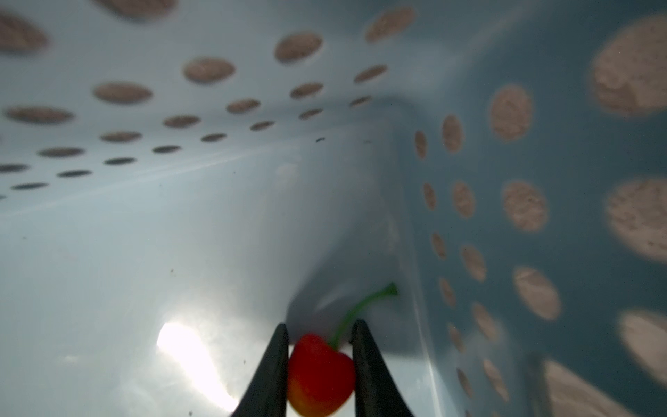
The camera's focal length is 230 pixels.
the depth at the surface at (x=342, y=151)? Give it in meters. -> 0.09 m or so.
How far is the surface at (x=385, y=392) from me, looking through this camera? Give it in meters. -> About 0.06 m from the camera.
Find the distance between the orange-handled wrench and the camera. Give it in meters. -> I don't see any orange-handled wrench in this image.
